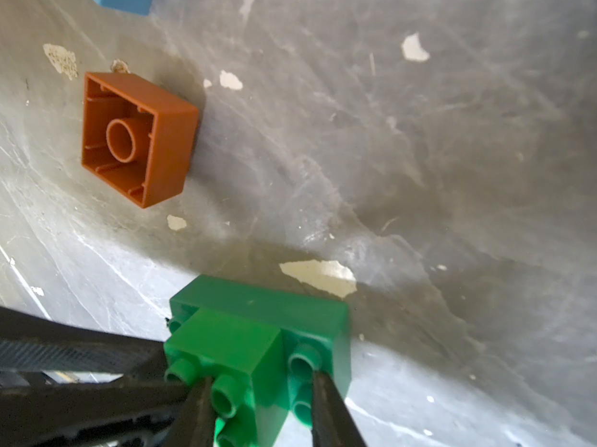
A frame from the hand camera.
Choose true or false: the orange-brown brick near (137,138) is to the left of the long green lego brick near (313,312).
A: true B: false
A
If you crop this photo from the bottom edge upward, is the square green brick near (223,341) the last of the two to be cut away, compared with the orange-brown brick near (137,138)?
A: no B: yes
A
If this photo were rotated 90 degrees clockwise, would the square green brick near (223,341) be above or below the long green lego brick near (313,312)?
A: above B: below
A
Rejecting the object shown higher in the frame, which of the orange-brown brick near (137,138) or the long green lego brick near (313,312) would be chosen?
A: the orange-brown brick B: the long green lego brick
B
